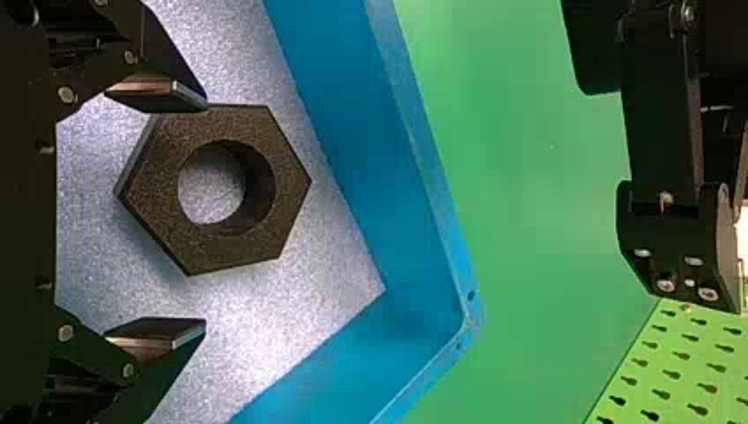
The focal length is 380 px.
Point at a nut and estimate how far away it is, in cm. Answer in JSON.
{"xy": [288, 181], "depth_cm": 22.5}
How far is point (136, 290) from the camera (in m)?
0.216
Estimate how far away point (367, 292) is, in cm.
31.5
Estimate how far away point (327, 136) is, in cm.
26.6
